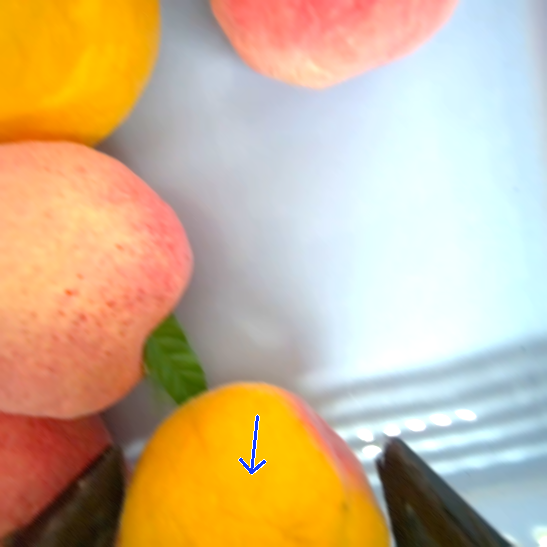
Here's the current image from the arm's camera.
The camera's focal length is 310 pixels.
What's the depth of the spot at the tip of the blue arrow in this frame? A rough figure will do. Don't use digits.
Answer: sixty-two millimetres
